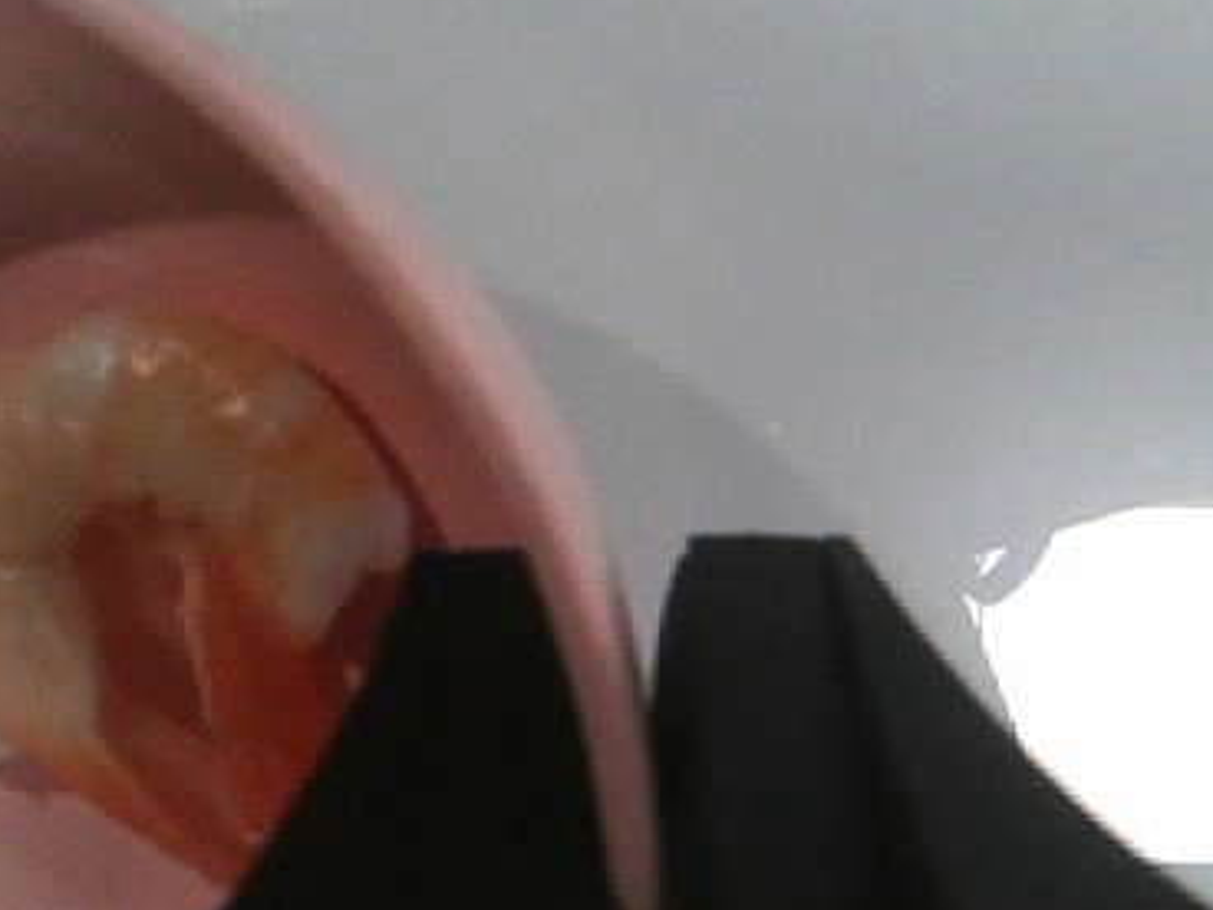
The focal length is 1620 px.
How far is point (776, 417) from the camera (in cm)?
17.4
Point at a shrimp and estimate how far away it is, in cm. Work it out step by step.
Location: (103, 542)
Opposite edges: (22, 758), (202, 322)
Apparent size = sqrt((202 - 22)**2 + (758 - 322)**2) = 472 px
Physical size ~ 4.6 cm
Depth = focal length * physical size / apparent size = 1620 * 4.6 / 472 = 15.8 cm
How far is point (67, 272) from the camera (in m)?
0.150
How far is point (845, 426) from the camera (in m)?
0.173
